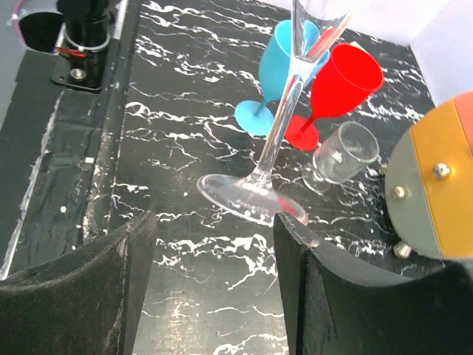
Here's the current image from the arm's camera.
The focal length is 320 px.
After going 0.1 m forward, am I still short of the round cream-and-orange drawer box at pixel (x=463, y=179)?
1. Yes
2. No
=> 1
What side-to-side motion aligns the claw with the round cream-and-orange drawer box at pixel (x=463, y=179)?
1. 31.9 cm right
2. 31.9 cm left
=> 1
